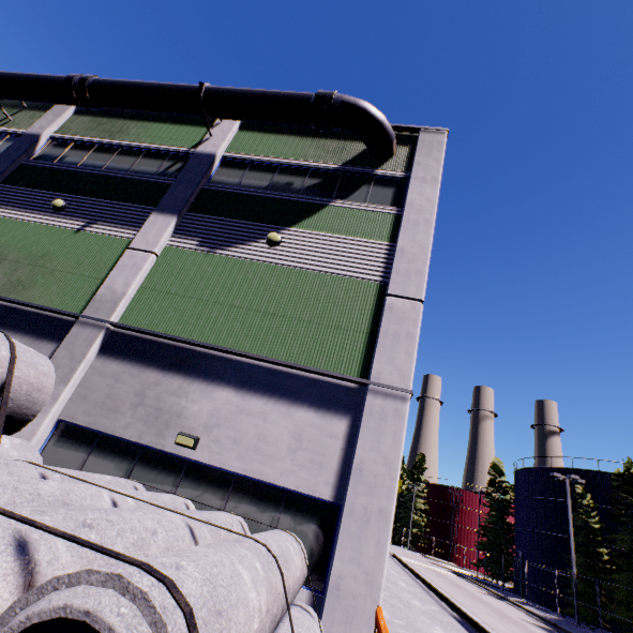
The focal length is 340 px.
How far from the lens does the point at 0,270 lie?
10825 mm

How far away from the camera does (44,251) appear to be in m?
11.1

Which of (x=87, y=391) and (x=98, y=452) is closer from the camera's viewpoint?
(x=98, y=452)

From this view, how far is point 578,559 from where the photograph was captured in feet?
95.7

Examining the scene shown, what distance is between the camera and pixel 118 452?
25.9 feet

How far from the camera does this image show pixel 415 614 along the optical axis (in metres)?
13.9

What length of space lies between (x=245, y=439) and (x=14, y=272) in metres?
9.38

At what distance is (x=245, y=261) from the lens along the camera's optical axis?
1024 cm

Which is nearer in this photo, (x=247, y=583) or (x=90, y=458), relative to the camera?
(x=247, y=583)

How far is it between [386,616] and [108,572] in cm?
1307

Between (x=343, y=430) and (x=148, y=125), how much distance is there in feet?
48.0

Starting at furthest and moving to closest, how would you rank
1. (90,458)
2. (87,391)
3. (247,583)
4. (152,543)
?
(87,391) > (90,458) > (152,543) > (247,583)

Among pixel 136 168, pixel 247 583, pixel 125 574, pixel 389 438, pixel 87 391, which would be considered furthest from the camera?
pixel 136 168

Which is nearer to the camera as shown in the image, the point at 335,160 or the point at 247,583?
the point at 247,583

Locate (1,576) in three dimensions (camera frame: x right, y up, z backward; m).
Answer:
(-1.64, -1.35, -1.81)

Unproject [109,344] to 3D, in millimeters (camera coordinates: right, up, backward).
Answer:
(-5512, -737, -9187)

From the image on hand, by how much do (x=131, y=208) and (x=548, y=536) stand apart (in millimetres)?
44331

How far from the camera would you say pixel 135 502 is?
4.83 m

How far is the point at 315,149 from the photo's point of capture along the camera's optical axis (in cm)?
1269

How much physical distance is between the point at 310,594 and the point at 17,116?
21.6 m

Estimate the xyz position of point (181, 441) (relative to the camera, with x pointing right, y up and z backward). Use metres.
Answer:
(-2.95, -2.74, -7.54)

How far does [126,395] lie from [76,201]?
8119 mm

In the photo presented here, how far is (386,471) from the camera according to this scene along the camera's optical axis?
274 inches
